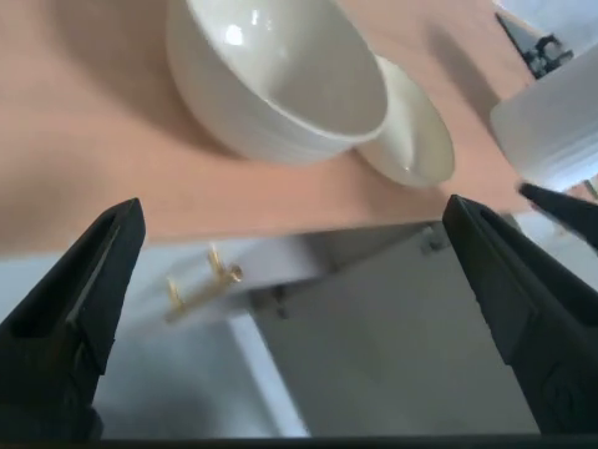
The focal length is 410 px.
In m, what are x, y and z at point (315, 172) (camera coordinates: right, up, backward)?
(0.011, 0.035, -0.277)

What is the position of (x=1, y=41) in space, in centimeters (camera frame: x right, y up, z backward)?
(-13.2, 8.1, -16.9)

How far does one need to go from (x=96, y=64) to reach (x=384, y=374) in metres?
0.685

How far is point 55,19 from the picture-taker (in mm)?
194

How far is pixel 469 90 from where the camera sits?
24.42 inches

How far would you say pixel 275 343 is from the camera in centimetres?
91.6

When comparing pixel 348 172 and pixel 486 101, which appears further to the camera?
pixel 486 101

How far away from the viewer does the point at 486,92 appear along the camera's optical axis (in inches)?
26.09

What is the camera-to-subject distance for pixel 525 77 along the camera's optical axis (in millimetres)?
858

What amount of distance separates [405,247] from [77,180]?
57.6cm

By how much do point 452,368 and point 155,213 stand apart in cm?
60.2

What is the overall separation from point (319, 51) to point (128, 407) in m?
0.811

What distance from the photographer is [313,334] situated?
834 mm

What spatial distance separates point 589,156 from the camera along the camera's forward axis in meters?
0.515

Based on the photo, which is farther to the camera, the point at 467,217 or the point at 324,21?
the point at 324,21

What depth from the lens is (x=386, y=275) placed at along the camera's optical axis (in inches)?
27.63

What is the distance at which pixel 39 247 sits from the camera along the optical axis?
142mm

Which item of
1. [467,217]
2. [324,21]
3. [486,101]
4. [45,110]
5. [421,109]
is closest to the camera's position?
[467,217]

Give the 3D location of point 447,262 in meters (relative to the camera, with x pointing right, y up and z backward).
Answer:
(0.221, -0.057, -0.625)

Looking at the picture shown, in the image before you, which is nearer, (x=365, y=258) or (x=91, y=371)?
(x=91, y=371)

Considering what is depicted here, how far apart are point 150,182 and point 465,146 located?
422mm

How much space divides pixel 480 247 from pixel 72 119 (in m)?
0.171

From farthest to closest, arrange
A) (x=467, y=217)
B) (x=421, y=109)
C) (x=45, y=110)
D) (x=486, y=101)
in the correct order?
1. (x=486, y=101)
2. (x=421, y=109)
3. (x=45, y=110)
4. (x=467, y=217)
